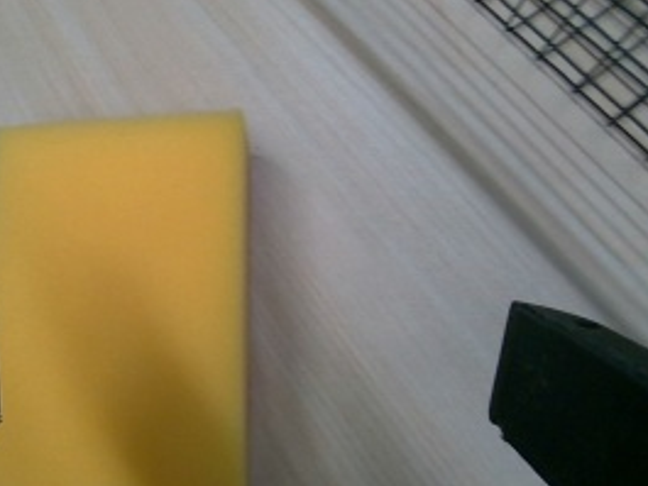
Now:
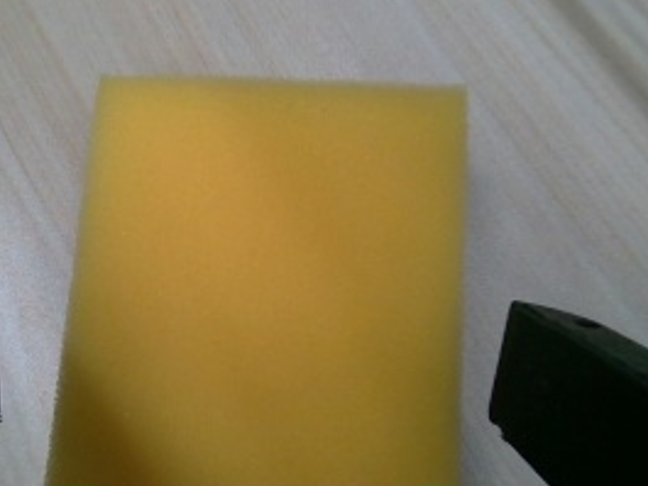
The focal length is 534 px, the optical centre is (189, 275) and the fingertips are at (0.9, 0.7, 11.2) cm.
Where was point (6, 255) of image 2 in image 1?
out of view
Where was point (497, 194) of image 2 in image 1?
[307, 185]
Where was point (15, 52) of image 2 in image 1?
out of view
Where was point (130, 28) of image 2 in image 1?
[36, 91]
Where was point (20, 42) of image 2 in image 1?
out of view
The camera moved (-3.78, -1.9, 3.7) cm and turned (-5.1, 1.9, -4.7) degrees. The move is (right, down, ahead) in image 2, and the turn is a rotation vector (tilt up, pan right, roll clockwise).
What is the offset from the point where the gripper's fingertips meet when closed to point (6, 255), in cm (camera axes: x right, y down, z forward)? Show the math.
In image 1: out of view, so can't triangulate
Depth ≈ 13.6 cm
Right of the camera = (x - centre x) * depth / focal length = (6 - 189) * 13.6 / 534 = -4.7 cm
Down from the camera = (y - centre y) * depth / focal length = (255 - 275) * 13.6 / 534 = -0.5 cm
From the fingertips = (right, down, depth) - fingertips = (-4.7, -0.5, 13.6) - (0.9, 0.7, 11.2) = (-5.6, -1.2, 2.4) cm
Between the fingers? no
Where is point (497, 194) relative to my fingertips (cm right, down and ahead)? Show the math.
In image 1: (307, 185)
Lens distortion: small
Corrected for the turn = (307, 185) rotated by (5.1, -1.9, 4.7) degrees = (300, 146)
Shift in x = 300 - 497 = -197 px
Pixels from centre = 300 - 189 = 111 px
Depth = (focal length * move right - pixels from centre * move ahead) / shift = (534 * (-3.78) - 111 * 3.7) / (-197) = (-2018.52 - 410.7) / (-197) = -2429.22 / (-197) = 12.3 cm
Right of the camera = (x - centre x) * depth / focal length = (497 - 189) * 12.3 / 534 = 7.1 cm
Down from the camera = (y - centre y) * depth / focal length = (194 - 275) * 12.3 / 534 = -1.9 cm
From the fingertips = (right, down, depth) - fingertips = (7.1, -1.9, 12.3) - (0.9, 0.7, 11.2) = (6.2, -2.6, 1.1) cm
Between the fingers? no
